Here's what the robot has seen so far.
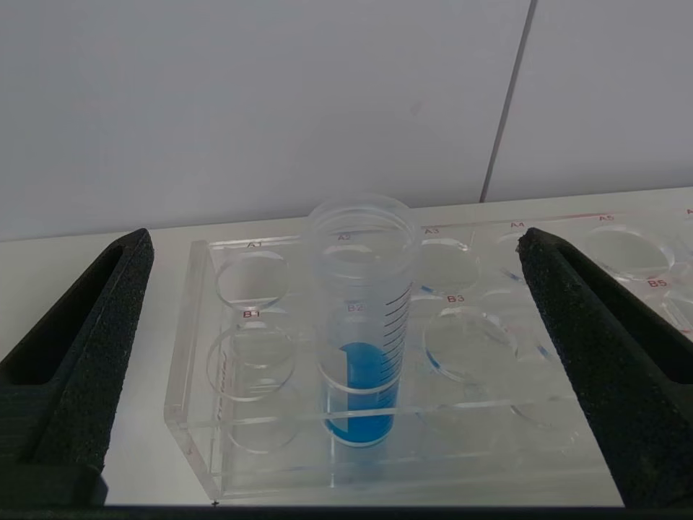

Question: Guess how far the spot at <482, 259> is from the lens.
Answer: I'd say 27.5 centimeters.

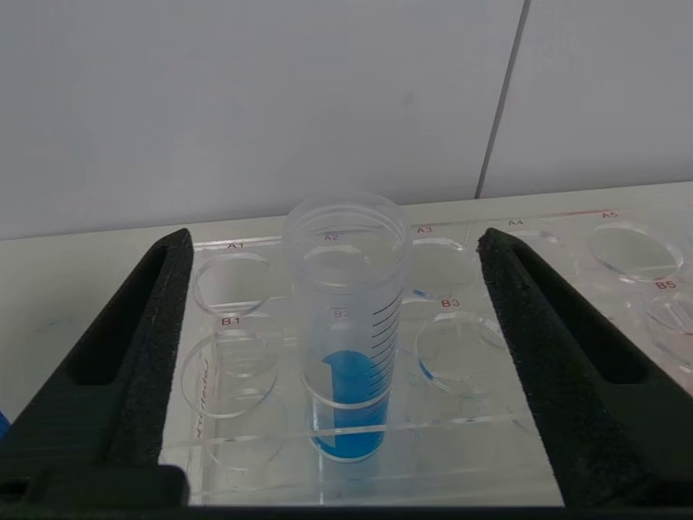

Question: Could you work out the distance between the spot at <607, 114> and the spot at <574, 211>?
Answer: That's roughly 6.1 centimeters.

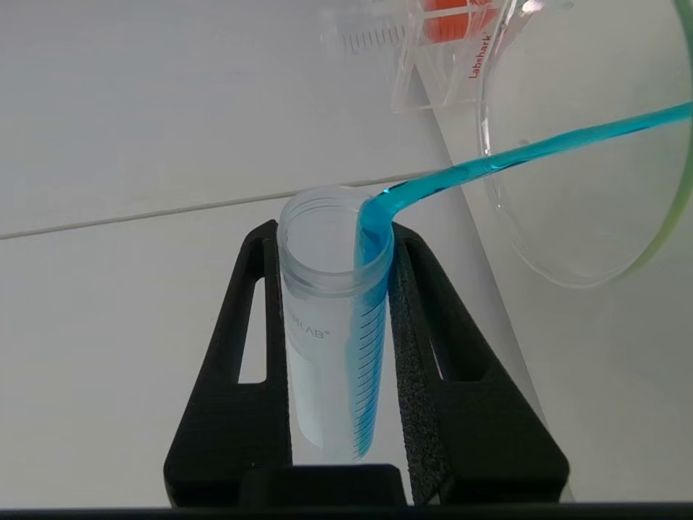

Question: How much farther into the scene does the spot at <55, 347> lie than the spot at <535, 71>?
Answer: by 5.9 centimeters

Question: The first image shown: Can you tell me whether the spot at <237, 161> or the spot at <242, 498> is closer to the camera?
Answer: That's the spot at <242, 498>.

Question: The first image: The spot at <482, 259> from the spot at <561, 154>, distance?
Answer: Around 10.6 centimeters.

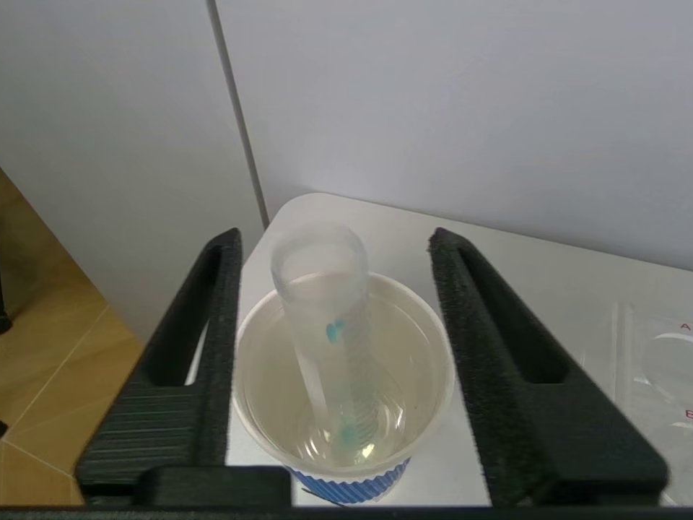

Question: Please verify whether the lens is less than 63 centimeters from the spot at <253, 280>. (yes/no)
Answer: Yes.

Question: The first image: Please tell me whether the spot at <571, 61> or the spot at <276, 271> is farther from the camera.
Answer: the spot at <571, 61>

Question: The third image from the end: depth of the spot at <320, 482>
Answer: That's 18.9 centimeters.

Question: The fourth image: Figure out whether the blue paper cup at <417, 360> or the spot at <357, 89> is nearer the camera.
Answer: Going with the blue paper cup at <417, 360>.

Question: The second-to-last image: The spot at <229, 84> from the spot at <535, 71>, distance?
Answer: That's roughly 31.0 centimeters.

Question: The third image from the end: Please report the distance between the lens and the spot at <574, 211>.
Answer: Depth: 31.8 centimeters.

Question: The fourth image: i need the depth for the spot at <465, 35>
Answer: I'd say 23.9 centimeters.

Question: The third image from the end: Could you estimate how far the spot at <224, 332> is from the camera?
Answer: Roughly 20.3 centimeters.

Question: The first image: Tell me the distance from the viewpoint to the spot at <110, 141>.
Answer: The depth is 26.3 centimeters.

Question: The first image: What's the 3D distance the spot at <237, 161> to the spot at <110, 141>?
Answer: Just about 7.6 centimeters.

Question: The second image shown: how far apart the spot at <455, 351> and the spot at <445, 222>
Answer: It comes to 10.7 centimeters.

